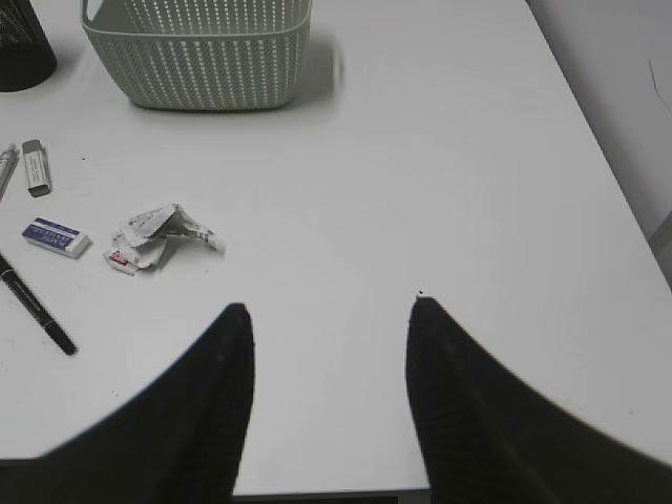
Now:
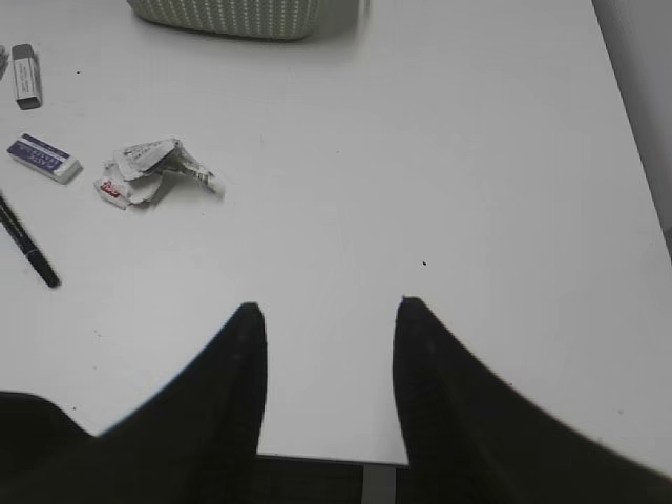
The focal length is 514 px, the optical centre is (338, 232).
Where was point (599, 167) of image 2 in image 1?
[574, 184]
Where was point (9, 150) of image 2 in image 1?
[24, 234]
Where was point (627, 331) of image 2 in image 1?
[625, 333]
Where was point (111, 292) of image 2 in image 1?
[125, 353]
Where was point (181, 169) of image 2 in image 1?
[182, 232]
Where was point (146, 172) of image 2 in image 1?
[151, 238]
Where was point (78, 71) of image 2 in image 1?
[83, 158]
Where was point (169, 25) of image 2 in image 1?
[163, 108]
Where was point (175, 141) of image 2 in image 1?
[175, 205]
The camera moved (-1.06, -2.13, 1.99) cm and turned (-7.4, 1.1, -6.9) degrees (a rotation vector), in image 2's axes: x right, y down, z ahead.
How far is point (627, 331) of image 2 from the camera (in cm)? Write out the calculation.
Match in image 1: (625, 333)
Lens distortion: small
Without the rotation = (625, 333) rotated by (7.4, -1.1, 6.9) degrees = (597, 297)
Shift in y = 297 - 331 = -34 px
Pixels from centre = 297 - 232 = 65 px
Depth = (focal length * move down - pixels from centre * move ahead) / shift = (514 * (-2.13) - 65 * 1.99) / (-34) = (-1094.82 - 129.35) / (-34) = -1224.17 / (-34) = 36.0 cm
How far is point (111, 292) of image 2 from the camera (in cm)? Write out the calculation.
Match in image 1: (125, 353)
Lens distortion: small
Without the rotation = (125, 353) rotated by (7.4, -1.1, 6.9) degrees = (108, 259)
Shift in y = 259 - 292 = -33 px
Pixels from centre = 259 - 232 = 27 px
Depth = (focal length * move down - pixels from centre * move ahead) / shift = (514 * (-2.13) - 27 * 1.99) / (-33) = (-1094.82 - 53.73) / (-33) = -1148.55 / (-33) = 34.8 cm
